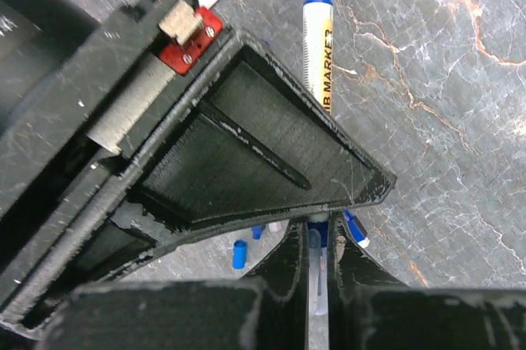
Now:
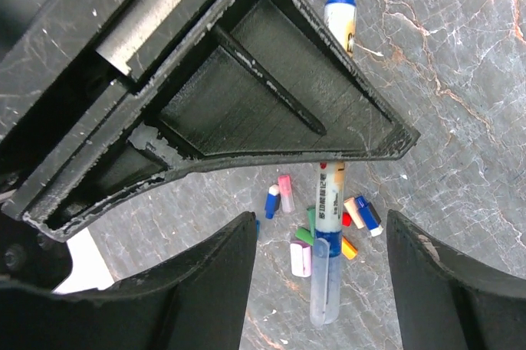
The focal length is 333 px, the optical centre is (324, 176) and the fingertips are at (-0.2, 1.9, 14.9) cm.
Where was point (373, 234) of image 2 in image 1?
[361, 246]
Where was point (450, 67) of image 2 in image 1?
[421, 80]
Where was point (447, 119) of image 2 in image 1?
[422, 129]
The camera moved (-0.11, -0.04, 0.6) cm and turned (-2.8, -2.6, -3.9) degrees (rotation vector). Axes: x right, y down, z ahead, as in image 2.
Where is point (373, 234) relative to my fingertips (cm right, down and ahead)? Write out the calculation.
Match in image 1: (361, 246)
Lens distortion: small
With the camera's turn undone = (361, 246) rotated by (2.8, 2.6, 3.9) degrees = (372, 232)
Parallax in y = 232 - 234 = -2 px, too small to triangulate
Depth ≈ 32.5 cm
Right of the camera = (x - centre x) × depth / focal length = (373 - 324) × 32.5 / 333 = 4.8 cm
Down from the camera = (y - centre y) × depth / focal length = (234 - 176) × 32.5 / 333 = 5.7 cm
Offset = (right, down, depth) - fingertips = (4.8, 5.7, 32.5) - (-0.2, 1.9, 14.9) = (5.0, 3.8, 17.6) cm
Between the fingers? no
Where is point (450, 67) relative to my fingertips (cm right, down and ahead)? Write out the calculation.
Match in image 1: (421, 80)
Lens distortion: small
With the camera's turn undone = (421, 80) rotated by (2.8, 2.6, 3.9) degrees = (446, 68)
Parallax in x = 446 - 450 = -4 px, too small to triangulate
Depth ≈ 26.3 cm
Right of the camera = (x - centre x) × depth / focal length = (450 - 324) × 26.3 / 333 = 10.0 cm
Down from the camera = (y - centre y) × depth / focal length = (67 - 176) × 26.3 / 333 = -8.6 cm
Offset = (right, down, depth) - fingertips = (10.0, -8.6, 26.3) - (-0.2, 1.9, 14.9) = (10.2, -10.5, 11.4) cm
Between the fingers? no
